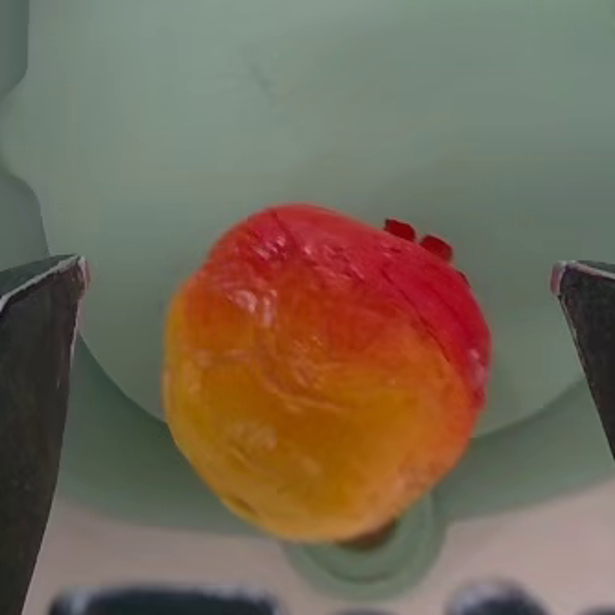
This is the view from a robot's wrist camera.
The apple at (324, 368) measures 2.4 inches across.
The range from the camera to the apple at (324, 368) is 5.1 inches.
